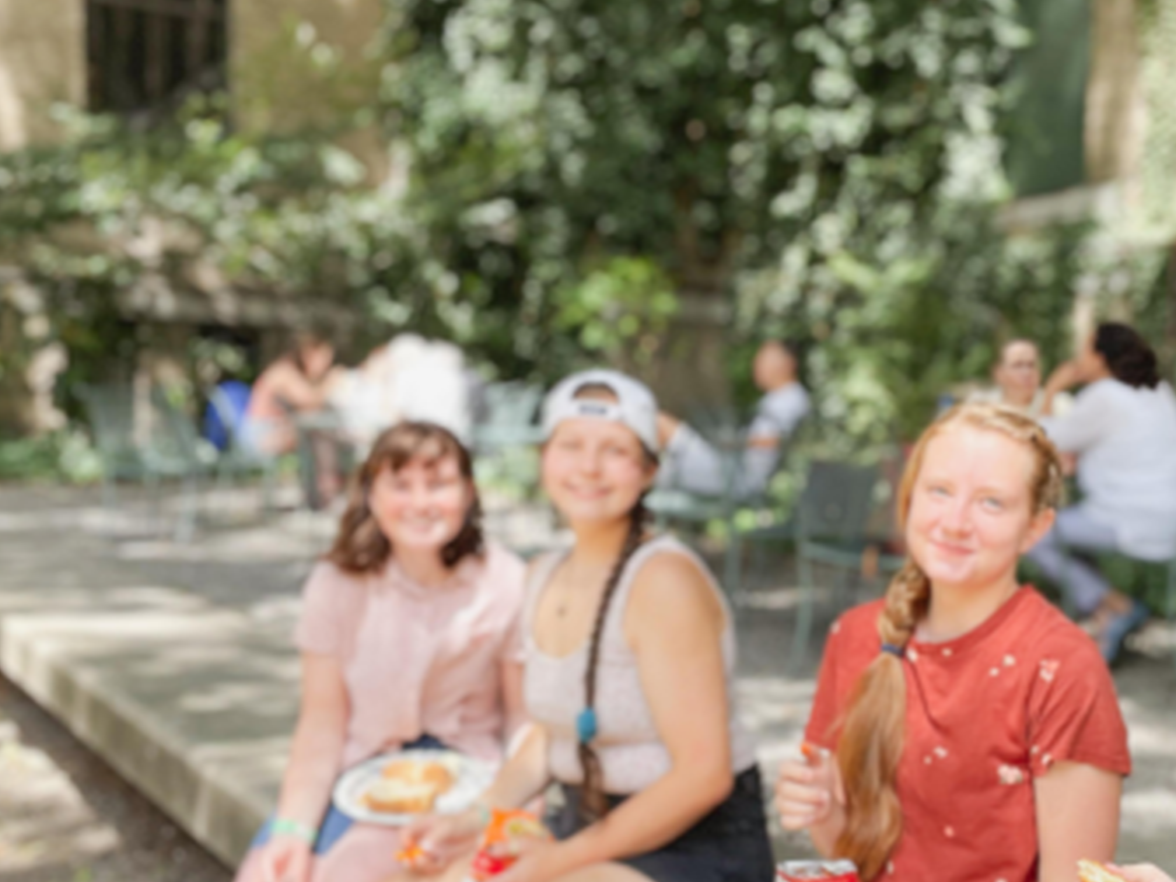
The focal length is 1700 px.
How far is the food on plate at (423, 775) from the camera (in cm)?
352.8
